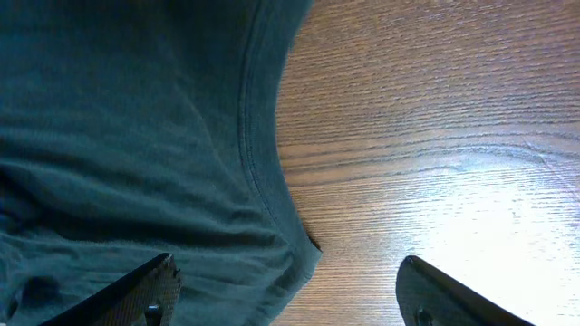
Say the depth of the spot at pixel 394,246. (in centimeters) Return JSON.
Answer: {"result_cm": 20.1}
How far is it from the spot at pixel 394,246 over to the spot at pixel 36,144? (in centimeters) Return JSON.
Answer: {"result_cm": 26.6}
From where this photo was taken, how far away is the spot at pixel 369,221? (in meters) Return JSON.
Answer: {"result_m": 0.198}
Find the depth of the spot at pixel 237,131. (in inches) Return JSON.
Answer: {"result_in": 7.4}
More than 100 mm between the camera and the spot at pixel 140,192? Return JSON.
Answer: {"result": true}
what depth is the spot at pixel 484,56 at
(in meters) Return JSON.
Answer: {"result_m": 0.158}
